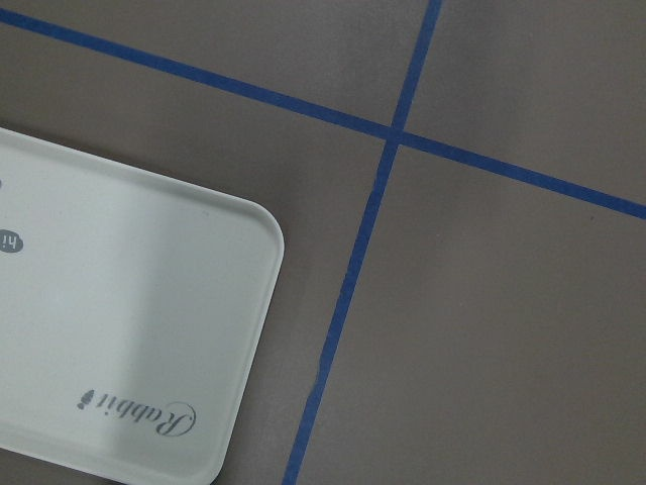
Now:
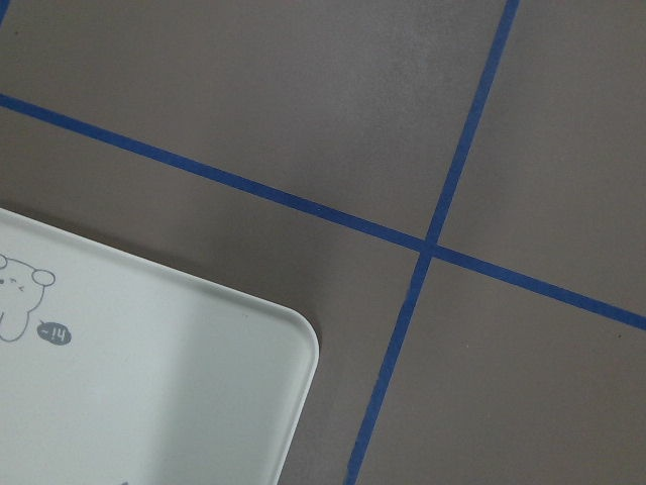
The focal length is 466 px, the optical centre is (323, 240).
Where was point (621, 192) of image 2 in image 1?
[592, 70]
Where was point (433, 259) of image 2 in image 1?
[400, 146]
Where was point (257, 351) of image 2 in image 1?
[221, 248]
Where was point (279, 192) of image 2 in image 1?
[235, 82]
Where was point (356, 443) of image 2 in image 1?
[327, 338]
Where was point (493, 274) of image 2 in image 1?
[462, 160]
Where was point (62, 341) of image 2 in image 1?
[13, 248]
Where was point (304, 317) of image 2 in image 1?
[266, 209]
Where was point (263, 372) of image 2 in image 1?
[228, 270]
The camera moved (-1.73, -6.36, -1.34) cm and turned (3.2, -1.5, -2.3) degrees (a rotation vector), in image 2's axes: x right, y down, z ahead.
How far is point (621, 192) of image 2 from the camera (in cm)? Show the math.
In image 1: (592, 70)
Lens distortion: small
Without the rotation = (592, 70) rotated by (-3.2, 1.5, 2.3) degrees = (610, 108)
Disparity in y = 108 - 192 = -84 px
Pixels from centre = 108 - 240 = -132 px
Depth = (focal length * move down - pixels from centre * move ahead) / disparity = (466 * (-6.36) - (-132) * (-1.34)) / (-84) = (-2963.76 - 176.88) / (-84) = -3140.64 / (-84) = 37.4 cm
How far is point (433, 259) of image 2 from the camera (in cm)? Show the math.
In image 1: (400, 146)
Lens distortion: small
Without the rotation = (400, 146) rotated by (-3.2, 1.5, 2.3) degrees = (415, 176)
Disparity in y = 176 - 259 = -83 px
Pixels from centre = 176 - 240 = -64 px
Depth = (focal length * move down - pixels from centre * move ahead) / disparity = (466 * (-6.36) - (-64) * (-1.34)) / (-83) = (-2963.76 - 85.76) / (-83) = -3049.52 / (-83) = 36.7 cm
